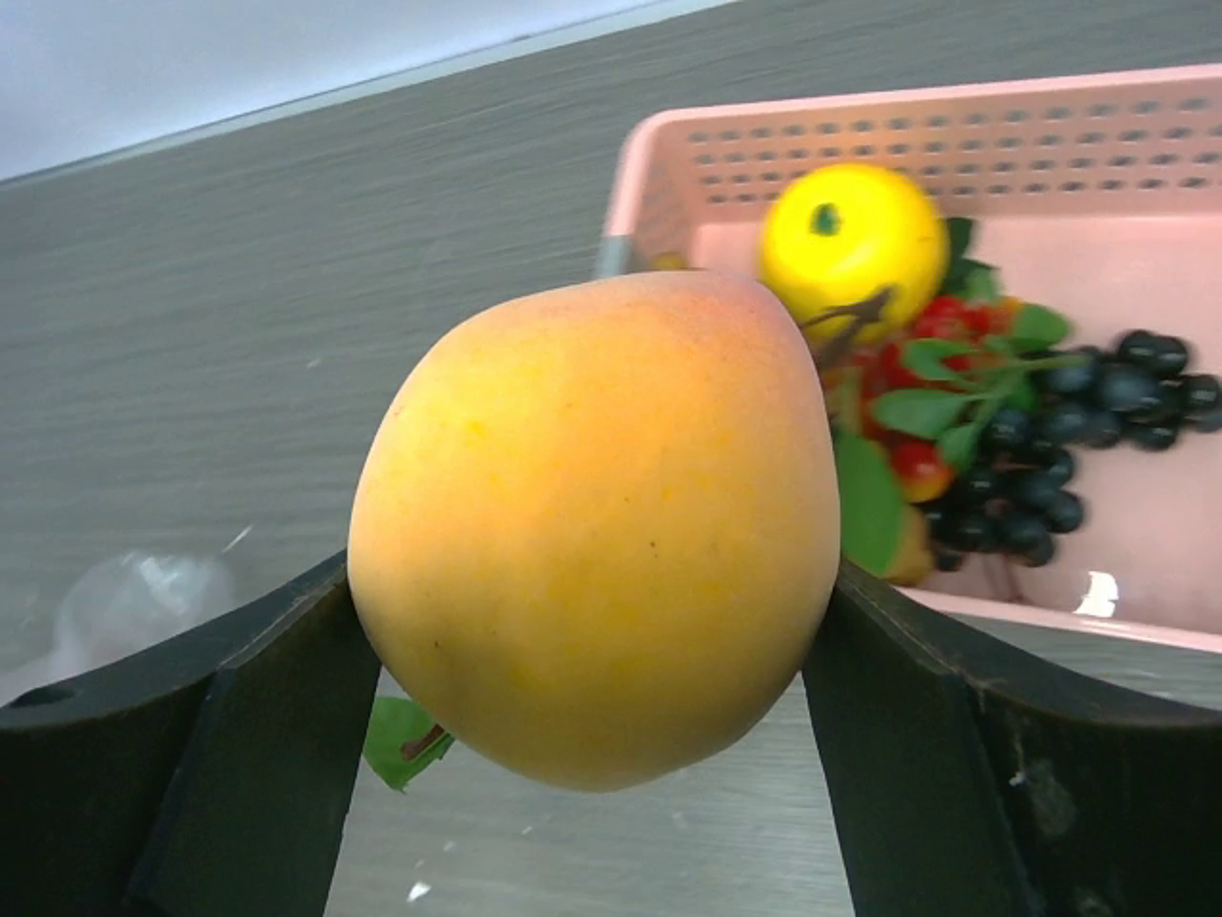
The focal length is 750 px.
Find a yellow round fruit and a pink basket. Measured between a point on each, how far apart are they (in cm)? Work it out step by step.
Yellow round fruit: pixel (854, 230), depth ≈ 30.8 cm
Pink basket: pixel (1089, 176), depth ≈ 32.3 cm
Gap in the image plane ≈ 11.2 cm
Depth gap = 32.3 - 30.8 = 1.5 cm
Distance = √(gap in the image plane² + depth gap²) = √(11.2² + 1.5²) = 11.3 cm
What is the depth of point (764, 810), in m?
0.332
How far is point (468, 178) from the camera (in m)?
0.490
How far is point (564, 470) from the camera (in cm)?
9.8
